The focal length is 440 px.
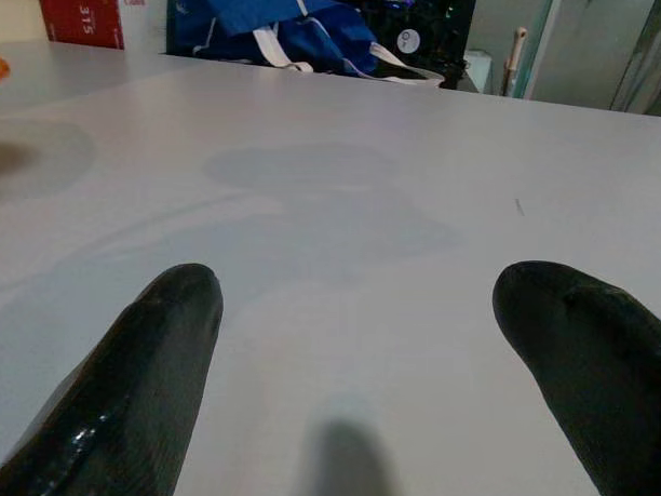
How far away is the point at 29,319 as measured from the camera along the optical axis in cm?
15.3

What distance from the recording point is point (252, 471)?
11.6 cm

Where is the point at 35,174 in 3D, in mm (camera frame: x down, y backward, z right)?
(-43, -257, -174)

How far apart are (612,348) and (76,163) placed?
0.986ft

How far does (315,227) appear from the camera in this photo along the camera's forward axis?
23.1cm

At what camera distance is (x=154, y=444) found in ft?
0.215

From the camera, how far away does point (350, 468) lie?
12.2 centimetres

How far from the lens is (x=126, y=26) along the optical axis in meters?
0.738

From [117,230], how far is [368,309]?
4.97 inches

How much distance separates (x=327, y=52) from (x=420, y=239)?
2.141 ft

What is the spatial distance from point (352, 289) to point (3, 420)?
0.405 feet

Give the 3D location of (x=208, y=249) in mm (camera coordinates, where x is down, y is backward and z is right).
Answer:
(0, -204, -57)

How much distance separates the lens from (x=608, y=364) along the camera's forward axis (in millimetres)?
70

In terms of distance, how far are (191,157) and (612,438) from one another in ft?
0.941

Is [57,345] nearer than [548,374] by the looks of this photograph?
No

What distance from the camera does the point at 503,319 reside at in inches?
3.99

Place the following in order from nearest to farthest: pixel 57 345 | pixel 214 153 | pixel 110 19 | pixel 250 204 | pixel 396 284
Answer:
pixel 57 345
pixel 396 284
pixel 250 204
pixel 214 153
pixel 110 19

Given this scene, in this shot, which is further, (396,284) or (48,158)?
(48,158)

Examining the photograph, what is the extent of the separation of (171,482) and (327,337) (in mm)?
94

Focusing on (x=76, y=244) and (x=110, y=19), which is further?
(x=110, y=19)

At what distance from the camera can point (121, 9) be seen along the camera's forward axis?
72.2 centimetres

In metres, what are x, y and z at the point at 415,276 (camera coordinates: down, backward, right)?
(0.013, -0.198, 0.038)

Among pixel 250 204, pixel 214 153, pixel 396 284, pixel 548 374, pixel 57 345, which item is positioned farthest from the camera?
pixel 214 153
